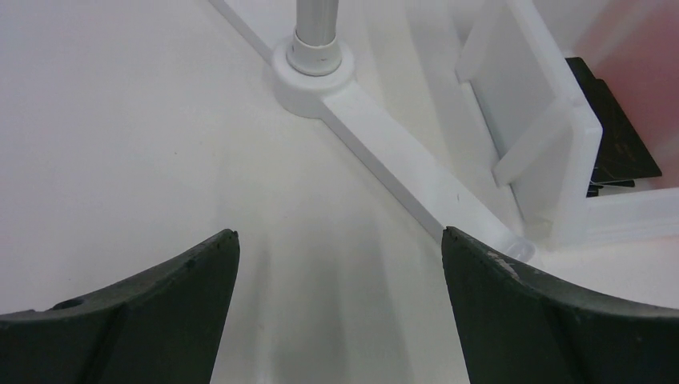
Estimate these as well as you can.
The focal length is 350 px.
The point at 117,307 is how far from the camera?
Somewhere near 7.1 centimetres.

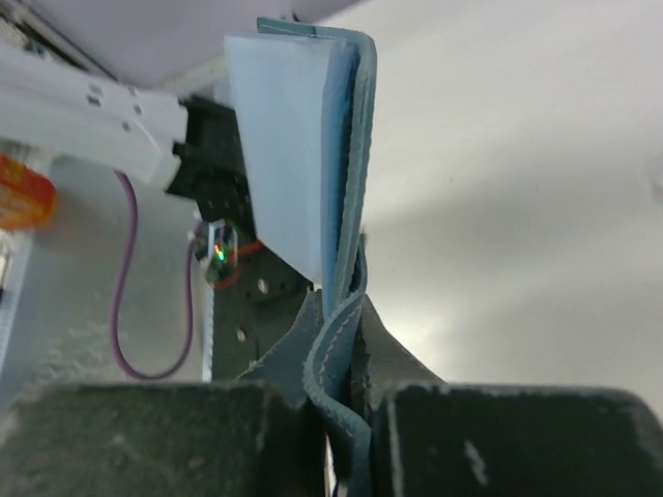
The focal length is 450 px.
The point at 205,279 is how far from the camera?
Somewhere near 47.9 centimetres.

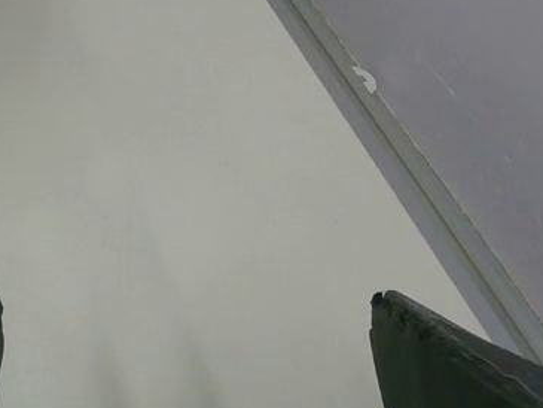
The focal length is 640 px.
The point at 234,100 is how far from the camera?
Somewhere near 37.5 centimetres.

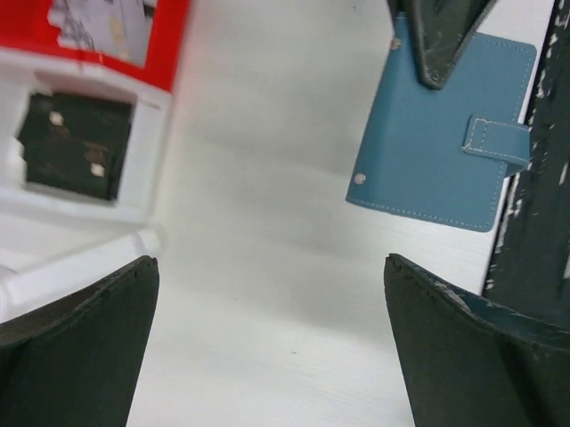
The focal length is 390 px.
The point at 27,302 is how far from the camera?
Somewhere near 36.6 centimetres.

